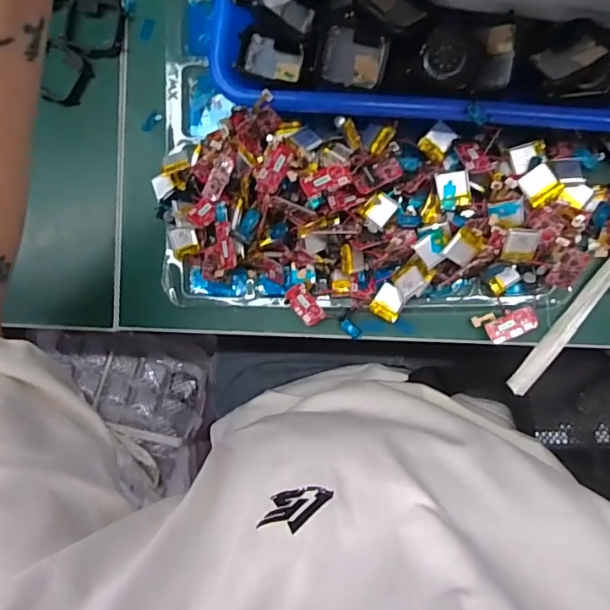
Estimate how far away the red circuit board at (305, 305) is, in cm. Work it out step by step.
Edge pixels: (290, 288), (318, 324)
Actual size ≈ 3.0 cm
Apparent size = √((318 - 290)² + (324 - 288)²) = 46 px
Focal length ≈ 520 px
Depth = focal length × actual size / apparent size = 520 × 3.0 / 46 = 33.9 cm
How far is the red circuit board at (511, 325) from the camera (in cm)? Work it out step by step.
Edge pixels: (487, 336), (535, 313)
Actual size ≈ 3.3 cm
Apparent size = √((535 - 487)² + (336 - 313)²) = 53 px
Depth = focal length × actual size / apparent size = 520 × 3.3 / 53 = 32.4 cm
